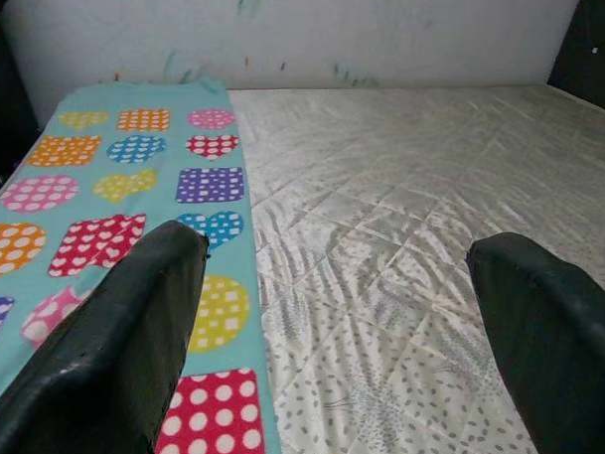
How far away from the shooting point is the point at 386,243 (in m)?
0.702

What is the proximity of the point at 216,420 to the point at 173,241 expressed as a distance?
41.5 cm

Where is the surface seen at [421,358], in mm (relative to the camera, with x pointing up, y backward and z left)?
(-167, -514, -151)

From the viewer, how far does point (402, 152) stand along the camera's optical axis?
99.8 cm

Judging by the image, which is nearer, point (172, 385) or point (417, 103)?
point (172, 385)

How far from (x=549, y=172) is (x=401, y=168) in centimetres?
36.0

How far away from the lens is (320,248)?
682 mm

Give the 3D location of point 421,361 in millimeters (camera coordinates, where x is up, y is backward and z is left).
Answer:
(-169, -511, -150)

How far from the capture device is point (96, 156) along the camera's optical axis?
0.893 metres

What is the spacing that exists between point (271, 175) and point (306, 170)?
0.263 ft

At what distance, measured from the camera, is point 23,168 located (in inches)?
32.79

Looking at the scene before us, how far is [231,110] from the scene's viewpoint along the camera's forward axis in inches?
45.05

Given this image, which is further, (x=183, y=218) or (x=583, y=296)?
(x=183, y=218)

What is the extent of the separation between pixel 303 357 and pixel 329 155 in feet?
1.865

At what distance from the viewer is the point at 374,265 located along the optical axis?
2.148 ft

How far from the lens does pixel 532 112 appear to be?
1.287 meters

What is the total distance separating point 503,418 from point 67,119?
1106 mm

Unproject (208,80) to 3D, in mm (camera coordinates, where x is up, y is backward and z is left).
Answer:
(465, -1297, 302)

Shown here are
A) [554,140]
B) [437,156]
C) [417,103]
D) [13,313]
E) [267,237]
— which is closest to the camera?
[13,313]

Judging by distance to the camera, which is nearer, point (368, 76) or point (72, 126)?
point (72, 126)

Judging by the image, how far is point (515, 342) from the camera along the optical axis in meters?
0.083

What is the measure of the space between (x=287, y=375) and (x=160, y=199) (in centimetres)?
44.6

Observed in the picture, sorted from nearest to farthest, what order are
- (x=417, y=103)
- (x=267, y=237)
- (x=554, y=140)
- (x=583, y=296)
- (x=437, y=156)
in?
(x=583, y=296) → (x=267, y=237) → (x=437, y=156) → (x=554, y=140) → (x=417, y=103)
